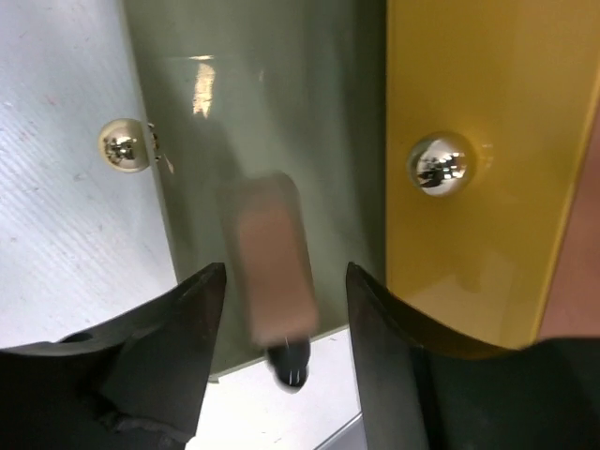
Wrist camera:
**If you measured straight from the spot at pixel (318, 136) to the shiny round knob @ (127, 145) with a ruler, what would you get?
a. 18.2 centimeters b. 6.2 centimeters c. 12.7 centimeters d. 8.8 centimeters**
c.

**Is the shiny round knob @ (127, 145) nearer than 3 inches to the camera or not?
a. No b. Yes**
a.

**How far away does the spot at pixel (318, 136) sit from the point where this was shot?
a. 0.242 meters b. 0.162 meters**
a.

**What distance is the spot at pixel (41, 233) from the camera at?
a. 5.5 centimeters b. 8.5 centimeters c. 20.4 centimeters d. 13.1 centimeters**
c.

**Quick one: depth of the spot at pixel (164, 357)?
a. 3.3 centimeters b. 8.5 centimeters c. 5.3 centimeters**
b.

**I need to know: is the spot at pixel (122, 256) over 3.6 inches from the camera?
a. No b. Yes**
b.

